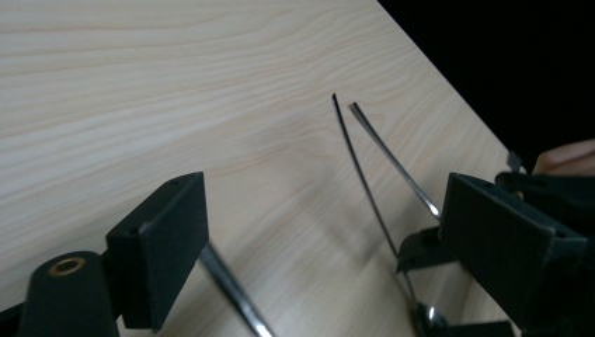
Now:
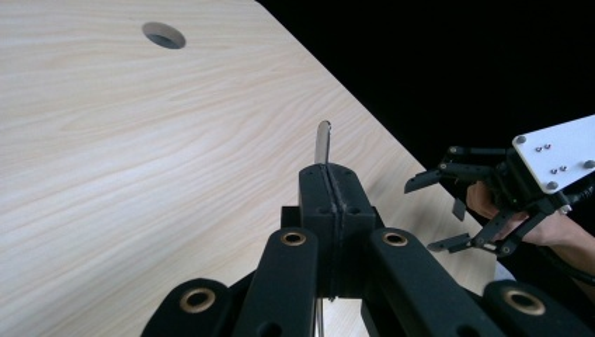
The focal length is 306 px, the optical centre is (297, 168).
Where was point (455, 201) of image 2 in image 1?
[509, 153]
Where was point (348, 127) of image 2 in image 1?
[393, 52]
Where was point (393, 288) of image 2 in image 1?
on the gripper
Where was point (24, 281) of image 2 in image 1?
out of view
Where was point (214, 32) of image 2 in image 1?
out of view
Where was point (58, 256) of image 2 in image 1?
[3, 112]
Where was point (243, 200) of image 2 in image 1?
[272, 99]
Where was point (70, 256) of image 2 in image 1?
[24, 116]
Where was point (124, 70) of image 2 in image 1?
out of view
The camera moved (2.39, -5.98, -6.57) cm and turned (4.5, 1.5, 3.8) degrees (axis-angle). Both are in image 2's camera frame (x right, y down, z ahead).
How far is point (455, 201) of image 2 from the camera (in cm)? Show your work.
Same point in image 1: (509, 153)
Lens distortion: small
Without the rotation = (509, 153) rotated by (-4.5, -1.5, -3.8) degrees = (496, 164)
Disparity in x = 496 - 455 = 41 px
Pixels from centre = 496 - 297 = 199 px
Depth = (focal length * move right - pixels from centre * move ahead) / disparity = (306 * 2.39 - 199 * (-6.57)) / 41 = (731.34 - (-1307.43)) / 41 = 2038.77 / 41 = 49.7 cm
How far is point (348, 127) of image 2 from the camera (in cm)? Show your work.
Same point in image 1: (393, 52)
Lens distortion: small
Without the rotation = (393, 52) rotated by (-4.5, -1.5, -3.8) degrees = (375, 74)
Disparity in y = 74 - 127 = -53 px
Pixels from centre = 74 - 168 = -94 px
Depth = (focal length * move down - pixels from centre * move ahead) / disparity = (306 * (-5.98) - (-94) * (-6.57)) / (-53) = (-1829.88 - 617.58) / (-53) = -2447.46 / (-53) = 46.2 cm
